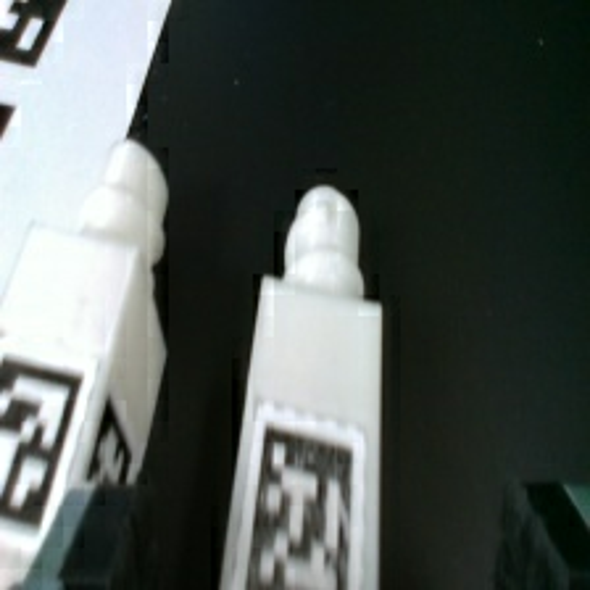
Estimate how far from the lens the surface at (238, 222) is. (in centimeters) 14.8
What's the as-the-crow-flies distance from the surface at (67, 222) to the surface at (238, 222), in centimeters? 5.8
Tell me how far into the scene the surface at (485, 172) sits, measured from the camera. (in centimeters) 16.2
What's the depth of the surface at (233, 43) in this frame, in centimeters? 18.2
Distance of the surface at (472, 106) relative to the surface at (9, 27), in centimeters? 19.8
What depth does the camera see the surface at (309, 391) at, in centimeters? 9.3
